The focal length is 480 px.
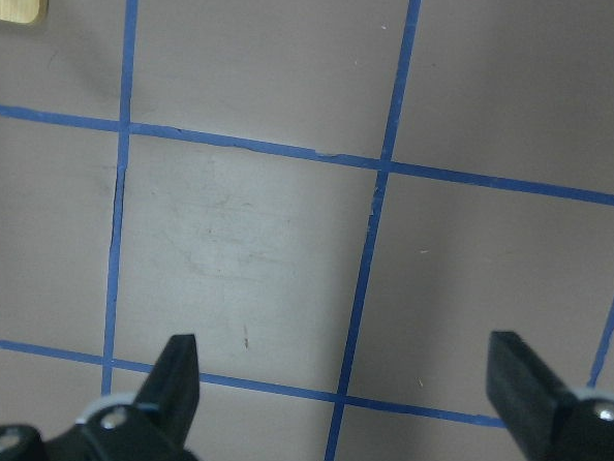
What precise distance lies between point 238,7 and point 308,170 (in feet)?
0.492

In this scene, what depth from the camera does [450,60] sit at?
0.411 metres

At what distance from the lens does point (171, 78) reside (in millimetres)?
425

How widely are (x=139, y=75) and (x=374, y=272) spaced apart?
277 mm

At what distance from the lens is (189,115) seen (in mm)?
431

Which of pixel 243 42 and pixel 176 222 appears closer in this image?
pixel 243 42

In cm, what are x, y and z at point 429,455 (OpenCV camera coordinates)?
(12.6, 23.1, 49.7)

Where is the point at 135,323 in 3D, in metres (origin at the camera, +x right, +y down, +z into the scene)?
(-0.169, 0.091, 0.478)

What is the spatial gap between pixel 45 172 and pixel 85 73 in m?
0.099

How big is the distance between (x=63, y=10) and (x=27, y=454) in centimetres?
43.0

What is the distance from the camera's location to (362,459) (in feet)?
1.644

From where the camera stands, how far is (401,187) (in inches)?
17.20

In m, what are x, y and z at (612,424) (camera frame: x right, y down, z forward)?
(0.060, 0.038, 0.095)

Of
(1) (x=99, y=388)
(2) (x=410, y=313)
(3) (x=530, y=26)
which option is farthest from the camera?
(1) (x=99, y=388)

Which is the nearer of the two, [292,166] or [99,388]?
[292,166]

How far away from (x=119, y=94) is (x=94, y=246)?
0.145 m

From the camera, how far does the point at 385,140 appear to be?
42.8 centimetres

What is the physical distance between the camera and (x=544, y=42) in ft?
1.328

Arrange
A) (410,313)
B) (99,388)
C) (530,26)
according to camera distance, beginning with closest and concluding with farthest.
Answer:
(530,26) < (410,313) < (99,388)

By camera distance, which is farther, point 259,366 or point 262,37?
point 259,366

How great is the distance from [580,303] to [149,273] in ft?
1.345

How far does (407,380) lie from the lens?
1.572ft

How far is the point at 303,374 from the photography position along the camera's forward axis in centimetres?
48.3
